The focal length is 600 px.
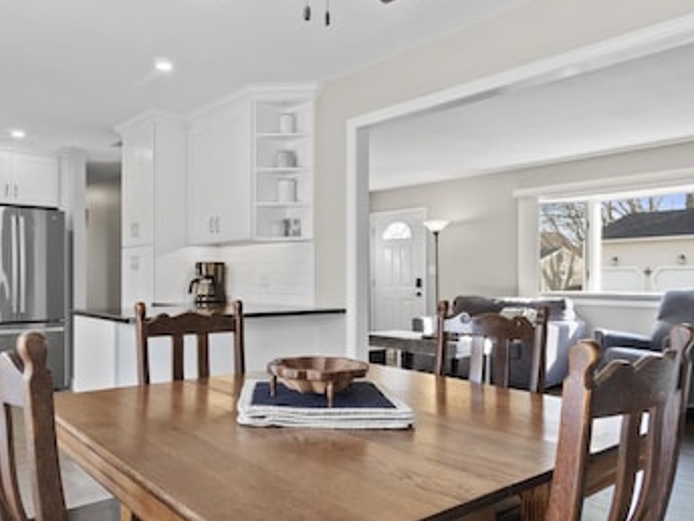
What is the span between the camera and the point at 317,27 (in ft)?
10.5

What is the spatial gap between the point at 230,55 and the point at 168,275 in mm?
2078

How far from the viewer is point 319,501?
952mm

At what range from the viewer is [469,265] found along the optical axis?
797cm

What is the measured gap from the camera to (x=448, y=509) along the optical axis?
0.96m

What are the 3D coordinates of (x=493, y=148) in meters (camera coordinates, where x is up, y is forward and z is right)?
(1.14, 6.41, 1.46)

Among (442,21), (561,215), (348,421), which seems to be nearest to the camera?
(348,421)

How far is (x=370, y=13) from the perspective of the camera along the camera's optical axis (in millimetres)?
3073

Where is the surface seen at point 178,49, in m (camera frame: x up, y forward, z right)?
(1.22, 3.41, -0.98)

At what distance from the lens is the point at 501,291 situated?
300 inches

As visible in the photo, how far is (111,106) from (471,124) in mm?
3013

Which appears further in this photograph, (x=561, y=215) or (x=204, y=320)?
(x=561, y=215)

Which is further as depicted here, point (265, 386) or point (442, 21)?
point (442, 21)

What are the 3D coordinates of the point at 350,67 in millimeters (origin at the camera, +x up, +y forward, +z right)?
(1212, 3850, 1)

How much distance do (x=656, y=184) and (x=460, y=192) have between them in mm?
2288

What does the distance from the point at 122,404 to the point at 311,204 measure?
8.98ft

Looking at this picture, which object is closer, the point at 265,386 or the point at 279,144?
the point at 265,386

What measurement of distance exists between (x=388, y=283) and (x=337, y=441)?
25.0ft

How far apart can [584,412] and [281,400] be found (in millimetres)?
846

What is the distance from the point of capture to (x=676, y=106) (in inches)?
196

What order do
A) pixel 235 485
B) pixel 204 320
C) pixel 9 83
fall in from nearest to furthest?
1. pixel 235 485
2. pixel 204 320
3. pixel 9 83

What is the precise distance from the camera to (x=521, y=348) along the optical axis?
5289 mm

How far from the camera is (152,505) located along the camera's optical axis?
102 centimetres
